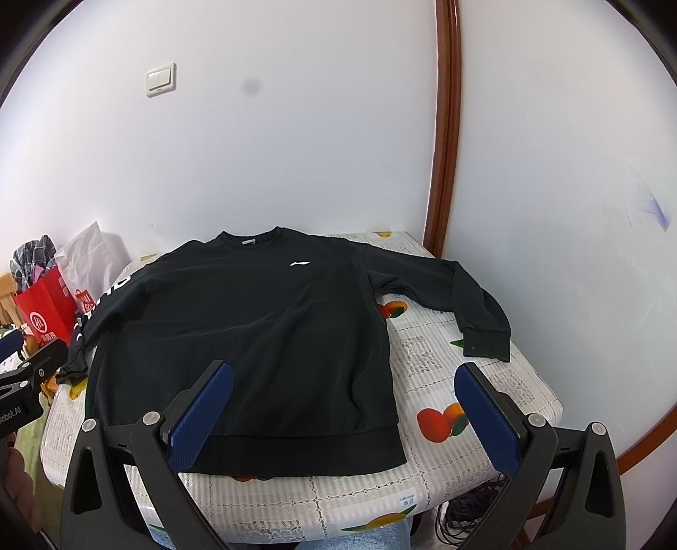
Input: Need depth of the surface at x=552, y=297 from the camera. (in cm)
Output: 42.1 centimetres
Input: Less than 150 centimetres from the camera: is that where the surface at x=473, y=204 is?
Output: Yes
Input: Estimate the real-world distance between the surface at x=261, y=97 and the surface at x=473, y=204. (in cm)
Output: 64.2 centimetres
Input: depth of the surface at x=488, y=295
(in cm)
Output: 49.9 centimetres
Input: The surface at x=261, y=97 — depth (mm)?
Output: 518 millimetres
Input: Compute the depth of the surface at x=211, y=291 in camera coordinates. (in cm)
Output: 50.1 centimetres
